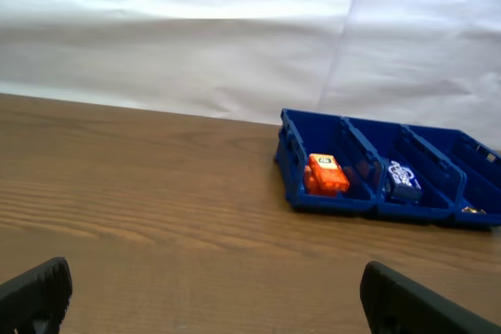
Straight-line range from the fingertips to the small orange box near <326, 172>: 0.338 m.
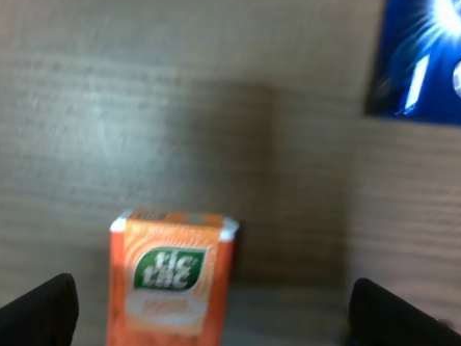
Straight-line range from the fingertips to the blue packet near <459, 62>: 0.103 m.
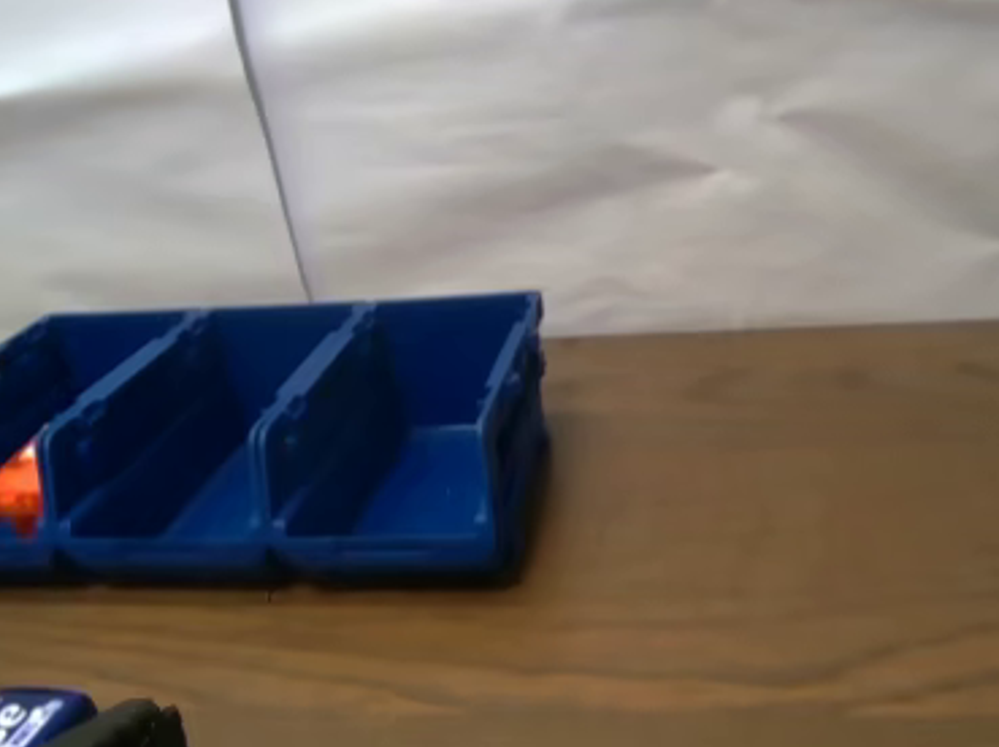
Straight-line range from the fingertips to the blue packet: 0.299 m.
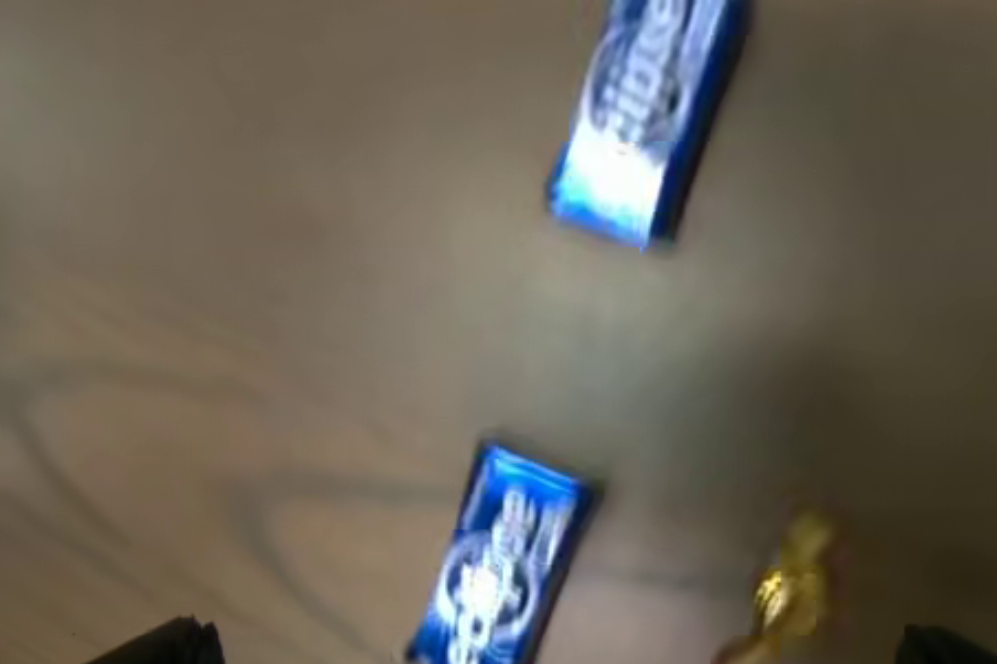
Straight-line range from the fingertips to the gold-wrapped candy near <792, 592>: 0.135 m.
